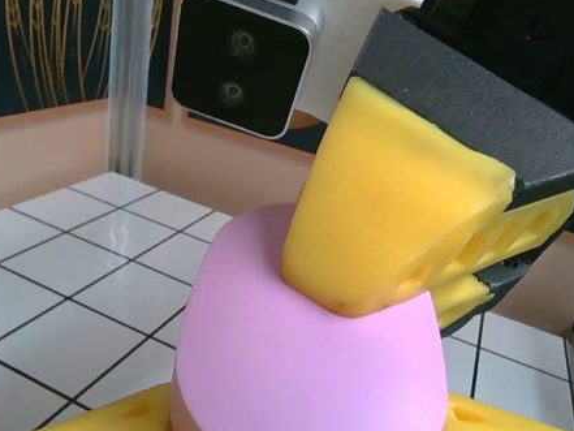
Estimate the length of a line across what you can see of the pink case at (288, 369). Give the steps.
True span ≈ 4.0 cm
Edges: (176, 369), (444, 369)
Apparent span = 444 − 176 = 268 px
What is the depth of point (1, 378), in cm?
41.2
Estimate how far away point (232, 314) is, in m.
0.08
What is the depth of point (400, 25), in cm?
9.7
